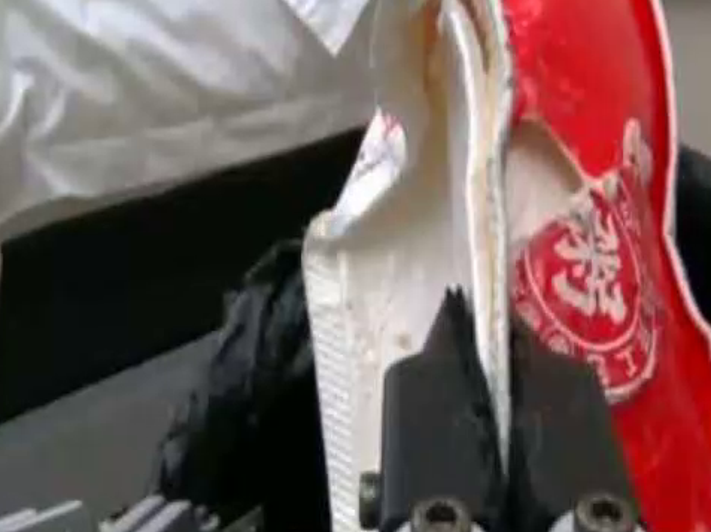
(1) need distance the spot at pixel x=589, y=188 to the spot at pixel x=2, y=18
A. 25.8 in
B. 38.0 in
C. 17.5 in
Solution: A
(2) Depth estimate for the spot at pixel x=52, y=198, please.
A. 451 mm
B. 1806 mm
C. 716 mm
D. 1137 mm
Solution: C
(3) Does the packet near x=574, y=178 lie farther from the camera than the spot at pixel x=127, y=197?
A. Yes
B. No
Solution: B
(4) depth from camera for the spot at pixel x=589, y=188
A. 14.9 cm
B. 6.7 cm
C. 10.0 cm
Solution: A
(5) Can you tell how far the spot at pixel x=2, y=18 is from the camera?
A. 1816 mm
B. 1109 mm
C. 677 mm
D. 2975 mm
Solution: C
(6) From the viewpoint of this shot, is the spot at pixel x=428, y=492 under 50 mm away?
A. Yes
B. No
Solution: B
